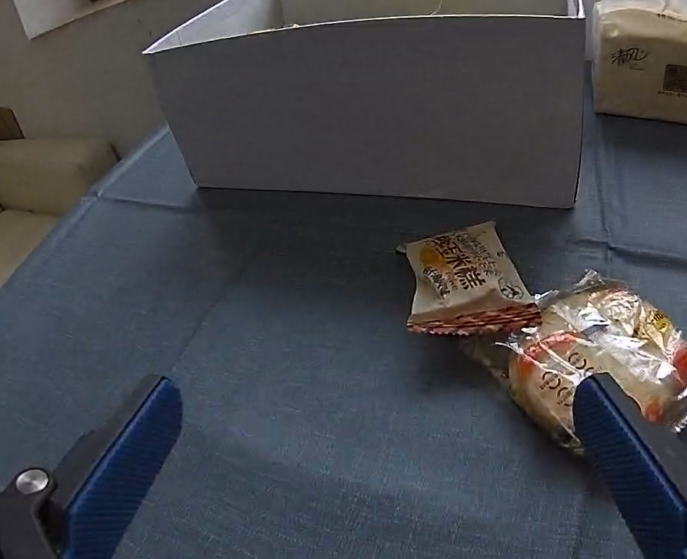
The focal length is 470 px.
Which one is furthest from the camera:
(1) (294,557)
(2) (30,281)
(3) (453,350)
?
(2) (30,281)

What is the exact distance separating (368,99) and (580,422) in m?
0.211

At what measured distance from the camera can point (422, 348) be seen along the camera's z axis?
223 mm

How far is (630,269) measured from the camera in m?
0.221

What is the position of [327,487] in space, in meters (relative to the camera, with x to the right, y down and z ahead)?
(-0.008, 0.087, 0.185)

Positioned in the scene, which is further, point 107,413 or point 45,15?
point 45,15

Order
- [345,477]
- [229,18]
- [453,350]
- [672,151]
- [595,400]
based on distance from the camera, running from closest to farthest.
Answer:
[595,400] → [345,477] → [453,350] → [672,151] → [229,18]

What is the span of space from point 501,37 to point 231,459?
0.238 m

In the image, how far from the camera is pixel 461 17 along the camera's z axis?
0.658 feet

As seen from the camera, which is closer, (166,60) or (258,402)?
(258,402)

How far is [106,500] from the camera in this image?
0.243ft

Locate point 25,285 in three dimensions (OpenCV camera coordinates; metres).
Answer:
(-0.268, 0.010, 0.334)

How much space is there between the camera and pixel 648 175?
10.48 inches

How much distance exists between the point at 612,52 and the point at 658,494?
0.334 m

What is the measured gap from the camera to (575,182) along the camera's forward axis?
0.815 feet

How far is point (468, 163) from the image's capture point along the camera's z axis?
265 mm

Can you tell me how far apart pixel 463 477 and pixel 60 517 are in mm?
153

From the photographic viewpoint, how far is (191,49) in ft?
0.877

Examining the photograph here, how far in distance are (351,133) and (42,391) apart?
255mm

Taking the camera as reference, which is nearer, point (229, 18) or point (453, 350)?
point (453, 350)

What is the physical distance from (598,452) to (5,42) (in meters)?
1.190

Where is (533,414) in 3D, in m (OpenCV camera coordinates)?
(0.076, 0.056, 0.176)

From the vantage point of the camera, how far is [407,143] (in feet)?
0.883
